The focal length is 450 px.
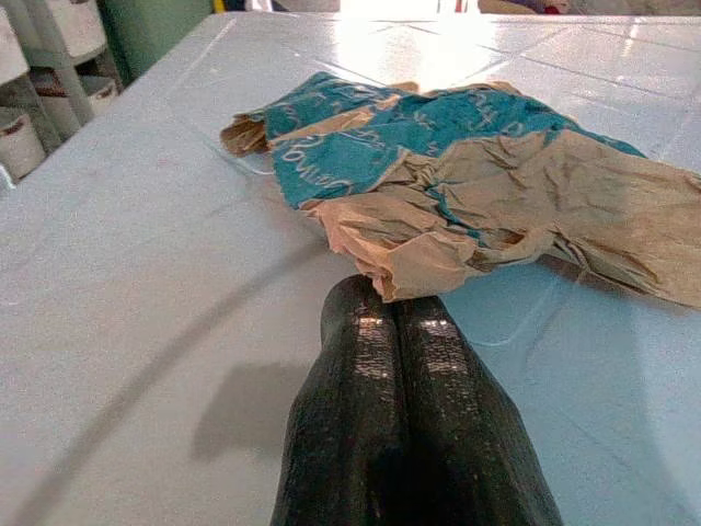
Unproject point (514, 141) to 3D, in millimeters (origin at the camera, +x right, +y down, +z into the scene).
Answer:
(49, -37, 135)

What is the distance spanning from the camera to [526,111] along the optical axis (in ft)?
0.49

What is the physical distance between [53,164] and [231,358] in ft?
0.52

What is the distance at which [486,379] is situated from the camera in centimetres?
6.7

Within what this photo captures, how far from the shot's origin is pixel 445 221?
117mm

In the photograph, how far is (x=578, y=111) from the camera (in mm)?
262

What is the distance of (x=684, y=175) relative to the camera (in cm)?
13.4

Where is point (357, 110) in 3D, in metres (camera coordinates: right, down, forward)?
(0.002, -0.059, 0.171)

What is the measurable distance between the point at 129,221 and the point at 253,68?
0.649ft

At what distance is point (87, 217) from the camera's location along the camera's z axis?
0.18 meters

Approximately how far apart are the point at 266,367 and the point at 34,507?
5.6cm

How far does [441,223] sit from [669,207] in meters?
0.07

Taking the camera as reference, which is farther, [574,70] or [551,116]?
[574,70]

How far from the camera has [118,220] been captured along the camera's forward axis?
17.4cm

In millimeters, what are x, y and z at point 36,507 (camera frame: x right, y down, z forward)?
(-66, 51, 94)

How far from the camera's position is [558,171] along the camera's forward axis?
130 mm

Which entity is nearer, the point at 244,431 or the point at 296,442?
the point at 296,442

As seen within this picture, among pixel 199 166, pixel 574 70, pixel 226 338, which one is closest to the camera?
pixel 226 338

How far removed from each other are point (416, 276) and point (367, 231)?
0.077 feet

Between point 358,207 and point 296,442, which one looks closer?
point 296,442

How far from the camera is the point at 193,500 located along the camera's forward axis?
0.10 metres

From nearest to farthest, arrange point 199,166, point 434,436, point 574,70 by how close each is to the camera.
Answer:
point 434,436 < point 199,166 < point 574,70

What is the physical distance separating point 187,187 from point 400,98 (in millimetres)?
97
